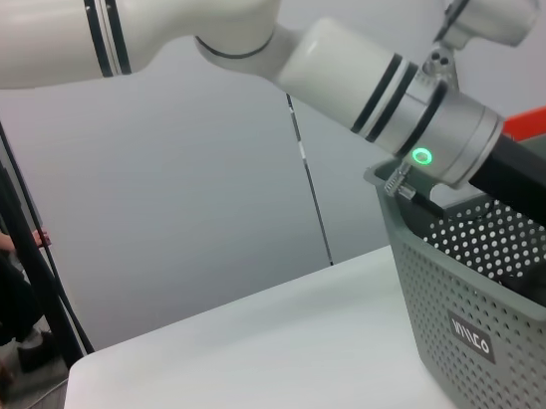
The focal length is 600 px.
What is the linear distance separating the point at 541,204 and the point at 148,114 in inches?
23.01

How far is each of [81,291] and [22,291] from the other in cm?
149.6

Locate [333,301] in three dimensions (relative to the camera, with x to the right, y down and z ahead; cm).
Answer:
(7.3, 11.8, 73.0)

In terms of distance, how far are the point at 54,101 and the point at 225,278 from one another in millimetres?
348

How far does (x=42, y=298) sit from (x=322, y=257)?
53.4 centimetres

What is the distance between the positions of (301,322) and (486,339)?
1.118ft

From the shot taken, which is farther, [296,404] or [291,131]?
[291,131]

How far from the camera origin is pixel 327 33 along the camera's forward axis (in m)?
0.386

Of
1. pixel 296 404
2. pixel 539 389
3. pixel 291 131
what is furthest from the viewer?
pixel 291 131

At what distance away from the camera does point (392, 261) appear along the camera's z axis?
78.7 cm

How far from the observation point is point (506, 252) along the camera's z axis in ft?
1.922

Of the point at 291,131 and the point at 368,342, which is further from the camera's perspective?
the point at 291,131

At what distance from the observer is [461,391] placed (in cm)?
45.3

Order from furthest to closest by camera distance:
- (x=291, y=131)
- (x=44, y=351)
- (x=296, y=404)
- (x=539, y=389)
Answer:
(x=44, y=351) → (x=291, y=131) → (x=296, y=404) → (x=539, y=389)

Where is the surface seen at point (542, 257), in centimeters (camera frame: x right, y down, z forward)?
(26.7, 5.2, 59.2)

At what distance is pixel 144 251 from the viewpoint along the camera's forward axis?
2.963 ft

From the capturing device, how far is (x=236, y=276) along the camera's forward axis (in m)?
0.929

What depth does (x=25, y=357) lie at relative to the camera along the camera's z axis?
7.799ft

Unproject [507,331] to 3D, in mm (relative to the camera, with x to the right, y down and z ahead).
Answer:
(138, 75, 352)

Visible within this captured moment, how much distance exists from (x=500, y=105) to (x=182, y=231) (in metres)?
0.471

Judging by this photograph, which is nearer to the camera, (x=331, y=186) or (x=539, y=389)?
(x=539, y=389)

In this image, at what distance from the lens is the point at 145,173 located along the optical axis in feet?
2.848

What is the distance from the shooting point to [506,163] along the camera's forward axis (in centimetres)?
38.1
